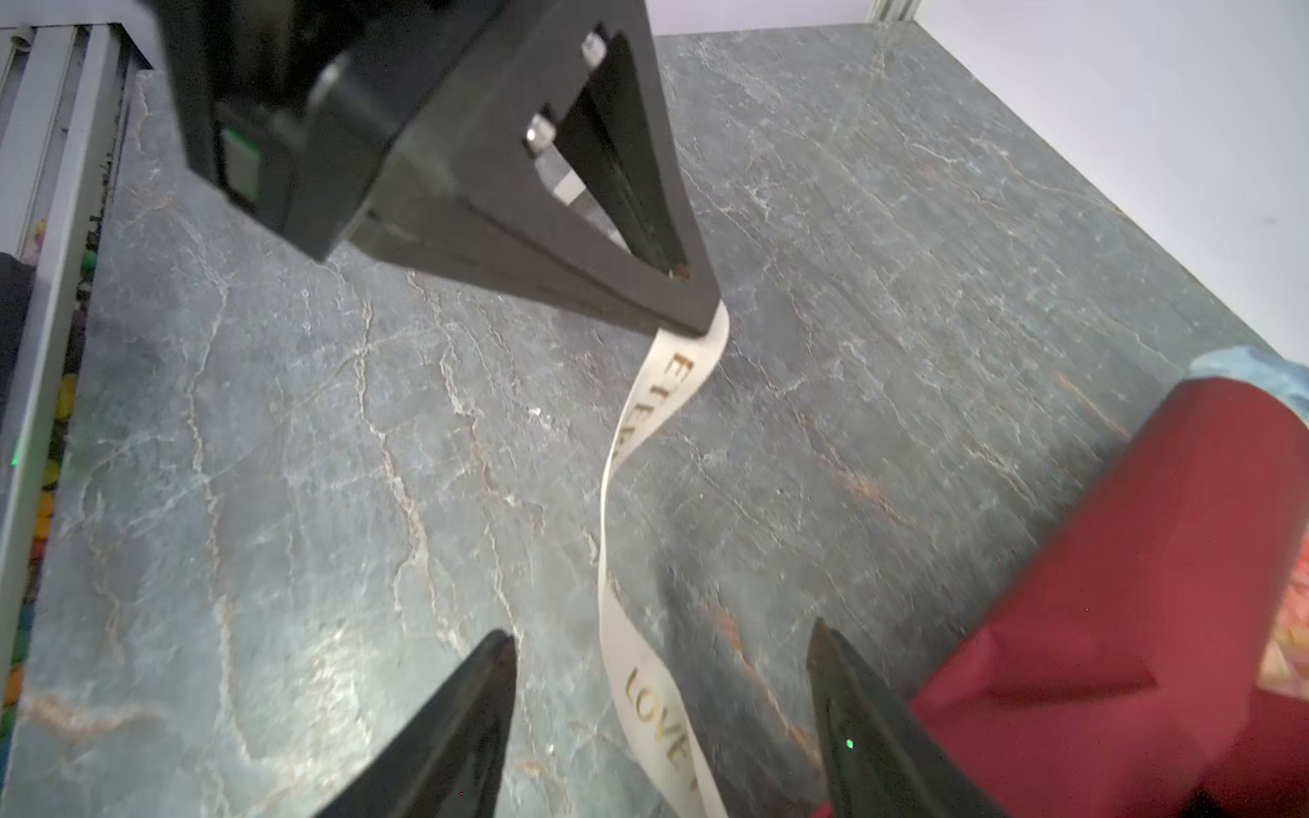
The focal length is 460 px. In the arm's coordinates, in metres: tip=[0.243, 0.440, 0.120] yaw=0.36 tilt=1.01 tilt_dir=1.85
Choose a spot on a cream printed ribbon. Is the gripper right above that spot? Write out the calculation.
Cream printed ribbon: at (679, 365)
Going straight down, the gripper lands at: (625, 672)
Offset right in the image: about 0.006 m
Offset up in the image: about 0.067 m
Image right, in the arm's axes = (cos(yaw), sin(yaw)) = (cos(0.36), sin(0.36)) = (0.936, 0.352)
Image up, in the arm's axes = (-sin(yaw), cos(yaw)) = (-0.352, 0.936)
Move = offset right * image right + offset up * image up = 0.006 * (0.936, 0.352) + 0.067 * (-0.352, 0.936) = (-0.018, 0.065) m
Goal = tip + move = (0.243, 0.440) + (-0.018, 0.065) = (0.225, 0.505) m
Distance to move = sqrt((-0.018)^2 + 0.065^2) = 0.067 m
Lined up (within 0.02 m)? 0.067 >= 0.02, so no
